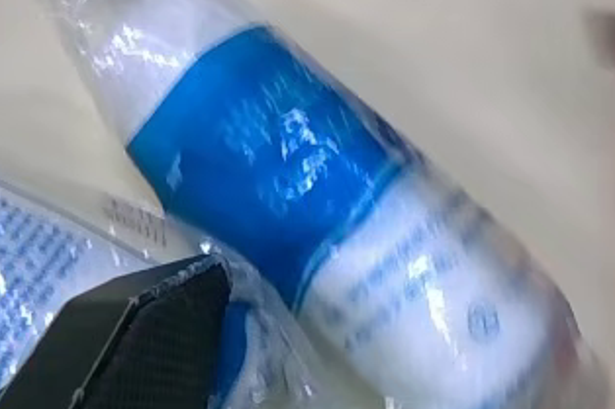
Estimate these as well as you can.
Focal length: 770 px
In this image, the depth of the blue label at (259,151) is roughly 13.5cm.
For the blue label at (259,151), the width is 4.2cm.
